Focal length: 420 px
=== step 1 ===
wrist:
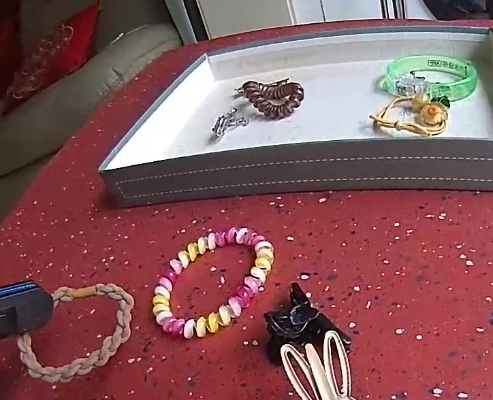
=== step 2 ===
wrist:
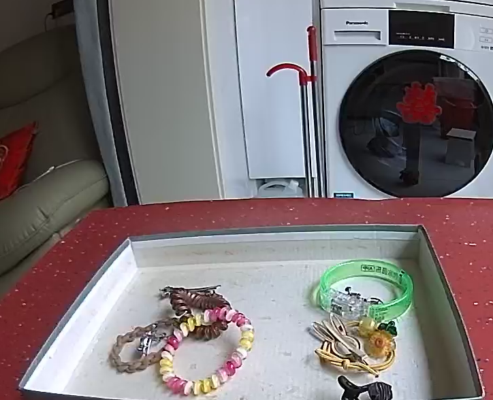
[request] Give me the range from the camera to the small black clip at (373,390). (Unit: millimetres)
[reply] 204
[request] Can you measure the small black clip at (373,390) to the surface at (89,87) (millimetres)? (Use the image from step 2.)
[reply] 1164
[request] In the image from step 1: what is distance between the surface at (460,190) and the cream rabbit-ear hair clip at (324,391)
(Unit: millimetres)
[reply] 154
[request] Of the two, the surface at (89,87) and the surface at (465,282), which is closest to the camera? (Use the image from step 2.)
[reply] surface at (465,282)
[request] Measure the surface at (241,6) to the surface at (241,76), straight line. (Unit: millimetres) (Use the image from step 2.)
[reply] 237
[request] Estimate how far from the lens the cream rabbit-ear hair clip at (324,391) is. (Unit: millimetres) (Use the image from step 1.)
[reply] 120
